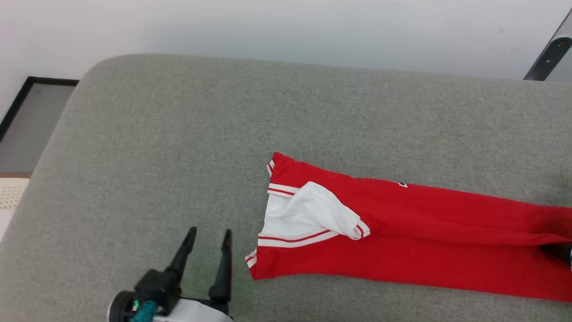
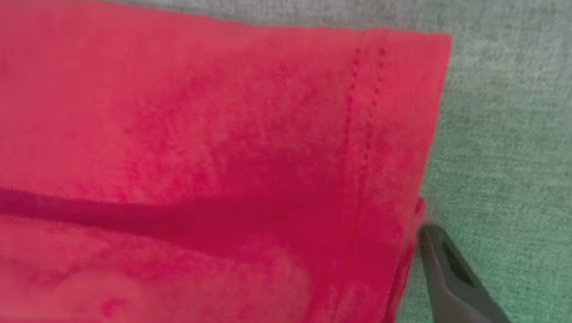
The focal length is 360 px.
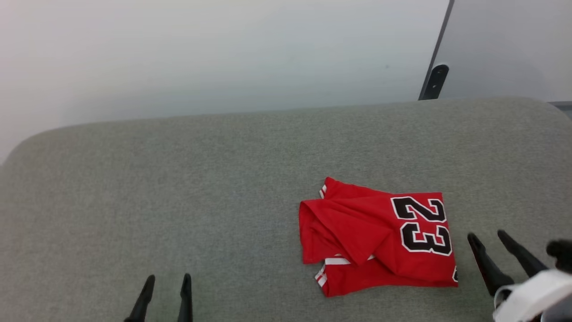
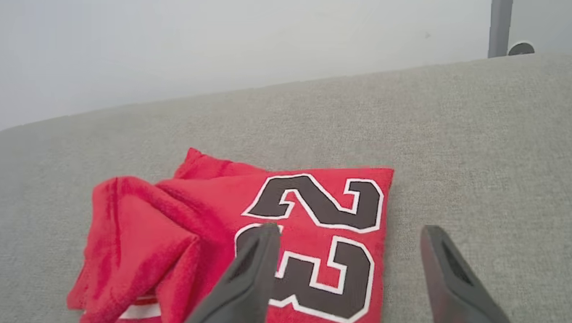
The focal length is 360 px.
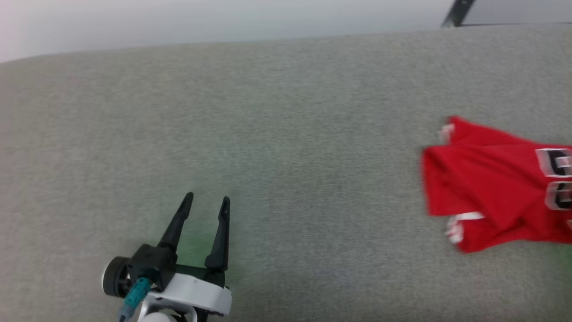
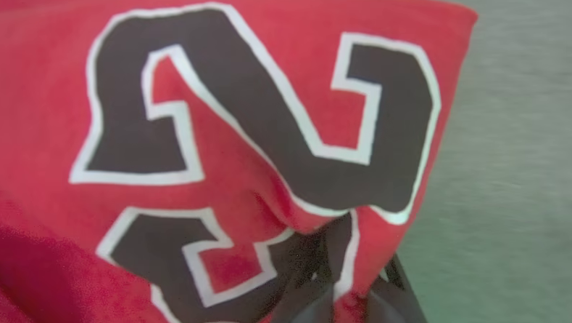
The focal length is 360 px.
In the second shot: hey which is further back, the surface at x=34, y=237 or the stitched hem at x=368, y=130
The surface at x=34, y=237.
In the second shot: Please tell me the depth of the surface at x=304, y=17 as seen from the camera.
8.9 cm.
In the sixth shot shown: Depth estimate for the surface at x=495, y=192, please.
13.5 cm.
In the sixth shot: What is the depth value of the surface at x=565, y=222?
13.0 cm.
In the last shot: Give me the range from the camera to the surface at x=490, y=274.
13.1 cm.
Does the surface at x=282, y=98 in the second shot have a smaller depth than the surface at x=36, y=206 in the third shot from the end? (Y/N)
Y.
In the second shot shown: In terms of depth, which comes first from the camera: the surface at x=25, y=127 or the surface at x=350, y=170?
The surface at x=350, y=170.
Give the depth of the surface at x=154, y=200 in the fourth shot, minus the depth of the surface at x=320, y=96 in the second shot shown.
17.7 cm.
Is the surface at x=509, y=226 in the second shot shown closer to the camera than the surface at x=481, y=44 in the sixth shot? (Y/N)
Y.
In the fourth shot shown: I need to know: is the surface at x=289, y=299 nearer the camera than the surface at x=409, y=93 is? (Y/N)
Y.
